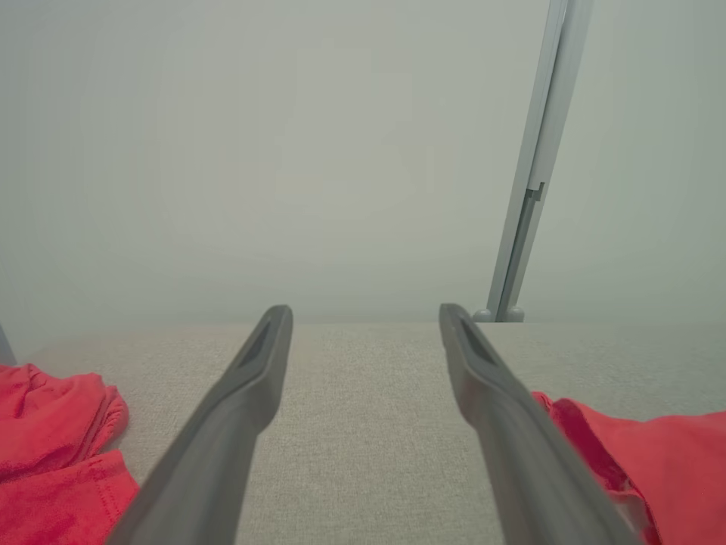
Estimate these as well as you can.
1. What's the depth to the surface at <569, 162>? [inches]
approximately 26.8 inches
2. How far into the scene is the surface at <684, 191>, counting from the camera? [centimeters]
approximately 70.8 centimeters
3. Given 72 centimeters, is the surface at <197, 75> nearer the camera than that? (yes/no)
yes
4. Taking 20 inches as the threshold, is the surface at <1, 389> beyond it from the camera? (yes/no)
no
